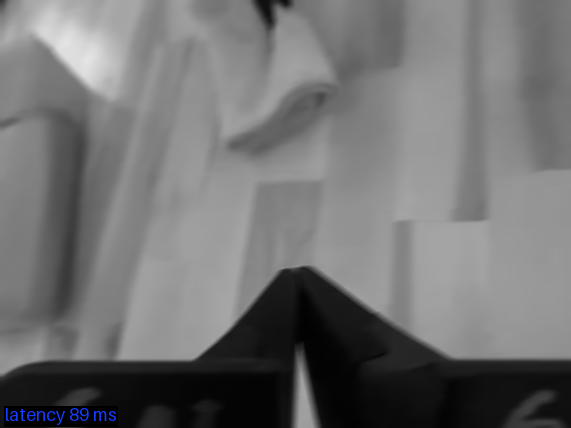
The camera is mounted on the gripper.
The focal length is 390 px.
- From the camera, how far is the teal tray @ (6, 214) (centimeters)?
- I'd say 29.6 cm.
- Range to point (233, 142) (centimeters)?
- The camera is 26.1 cm from point (233, 142).
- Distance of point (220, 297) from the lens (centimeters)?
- Point (220, 297) sits about 24.1 cm away.
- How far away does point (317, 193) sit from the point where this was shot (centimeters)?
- 23.8 cm or so.
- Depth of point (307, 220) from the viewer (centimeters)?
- Roughly 23.5 cm.
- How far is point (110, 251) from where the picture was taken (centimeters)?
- Looks like 29.2 cm.
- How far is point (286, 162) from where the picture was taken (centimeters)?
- Approximately 25.4 cm.
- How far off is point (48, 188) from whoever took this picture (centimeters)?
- 30.1 cm.
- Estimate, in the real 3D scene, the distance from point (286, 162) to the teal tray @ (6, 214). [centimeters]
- Around 23.3 cm, point to point.
